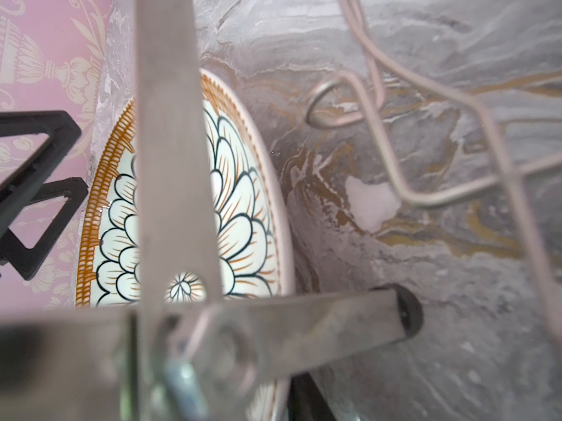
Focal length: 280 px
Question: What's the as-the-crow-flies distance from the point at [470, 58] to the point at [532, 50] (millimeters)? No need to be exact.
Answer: As the crow flies, the point at [470, 58] to the point at [532, 50] is 13 mm.

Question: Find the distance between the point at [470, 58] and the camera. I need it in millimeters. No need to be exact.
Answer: Measured from the camera, the point at [470, 58] is 92 mm away.

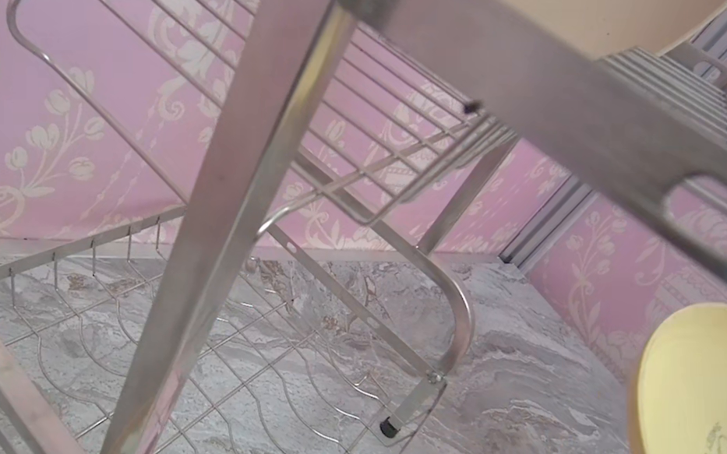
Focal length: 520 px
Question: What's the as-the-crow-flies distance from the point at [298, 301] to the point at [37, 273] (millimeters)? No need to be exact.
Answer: As the crow flies, the point at [298, 301] to the point at [37, 273] is 265 mm.

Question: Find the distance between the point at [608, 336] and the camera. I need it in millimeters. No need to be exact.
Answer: Measured from the camera, the point at [608, 336] is 871 mm away.

